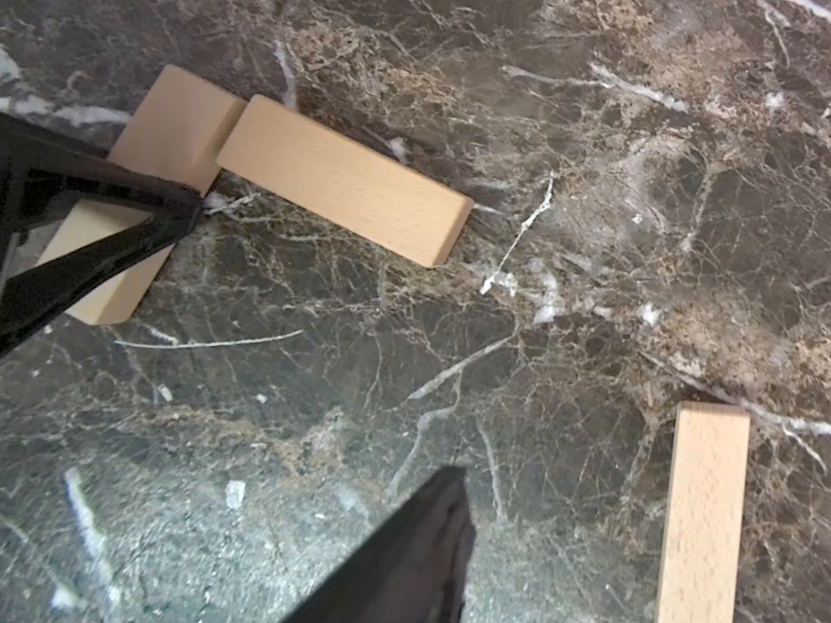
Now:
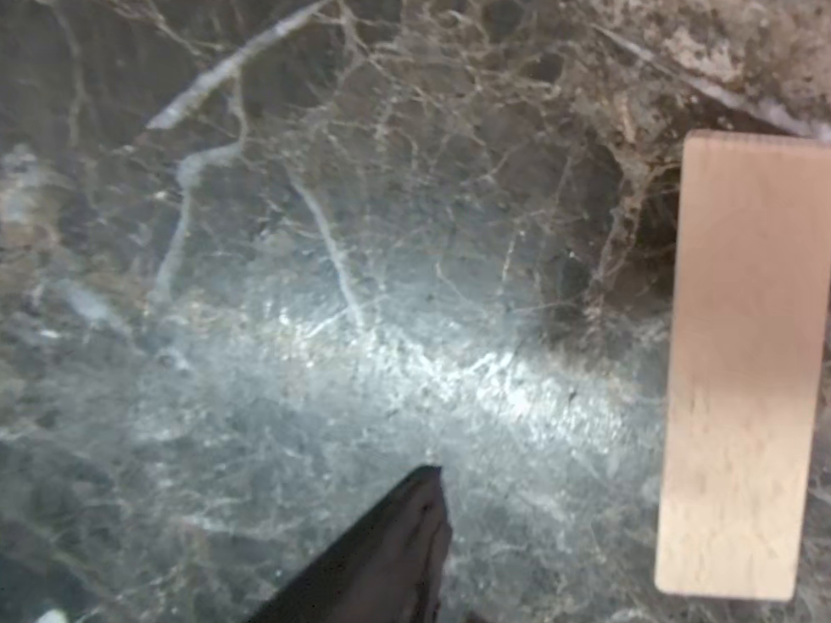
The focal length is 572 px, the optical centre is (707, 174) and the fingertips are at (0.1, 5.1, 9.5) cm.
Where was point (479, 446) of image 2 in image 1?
[555, 582]
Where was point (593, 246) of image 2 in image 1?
[628, 461]
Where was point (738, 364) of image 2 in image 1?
[702, 525]
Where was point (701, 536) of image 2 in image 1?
out of view
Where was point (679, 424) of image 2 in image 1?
[671, 559]
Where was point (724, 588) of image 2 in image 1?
out of view
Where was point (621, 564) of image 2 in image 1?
out of view
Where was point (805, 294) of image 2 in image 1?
[733, 487]
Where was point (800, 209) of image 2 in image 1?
[731, 442]
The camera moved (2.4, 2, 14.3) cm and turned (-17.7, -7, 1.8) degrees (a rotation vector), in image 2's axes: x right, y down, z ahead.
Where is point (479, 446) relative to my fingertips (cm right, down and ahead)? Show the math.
Match in image 1: (555, 582)
Lens distortion: small
Corrected for the turn = (555, 582) rotated by (17.7, 7, -1.8) degrees = (653, 355)
Parallax in x = 653 - 479 = 174 px
Pixels from centre = 653 - 707 = -54 px
Depth = (focal length · move right - pixels from centre · move ahead) / parallax = (572 · 2.4 - (-54) · 14.3) / 174 = (1372.8 - (-772.2)) / 174 = 2145 / 174 = 12.3 cm
Right of the camera ≈ -4.9 cm
Down from the camera ≈ 5.5 cm
Offset = (right, down, depth) - fingertips = (-4.9, 5.5, 12.3) - (0.1, 5.1, 9.5) = (-5.0, 0.4, 2.8) cm
Between the fingers? no
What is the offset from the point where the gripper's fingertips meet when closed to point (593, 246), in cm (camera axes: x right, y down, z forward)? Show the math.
Match in image 1: (628, 461)
Lens distortion: small
Corrected for the turn = (628, 461) rotated by (17.7, 7, -1.8) degrees = (709, 264)
Parallax in x = 709 - 593 = 116 px
Pixels from centre = 709 - 707 = 2 px
Depth = (focal length · move right - pixels from centre · move ahead) / parallax = (572 · 2.4 - 2 · 14.3) / 116 = (1372.8 - 28.6) / 116 = 1344.2 / 116 = 11.6 cm
Right of the camera = (x - centre x) · depth / focal length = (593 - 707) · 11.6 / 572 = -2.3 cm
Down from the camera = (y - centre y) · depth / focal length = (246 - 174) · 11.6 / 572 = 1.5 cm
Offset = (right, down, depth) - fingertips = (-2.3, 1.5, 11.6) - (0.1, 5.1, 9.5) = (-2.4, -3.6, 2.1) cm
Between the fingers? no
